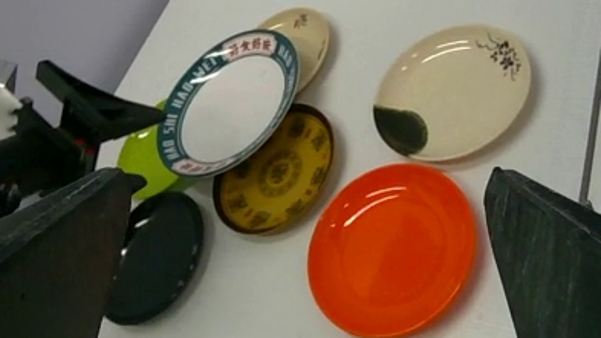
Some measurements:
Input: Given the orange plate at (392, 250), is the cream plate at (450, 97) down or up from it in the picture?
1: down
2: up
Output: 2: up
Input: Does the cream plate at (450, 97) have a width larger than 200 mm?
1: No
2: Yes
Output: 1: No
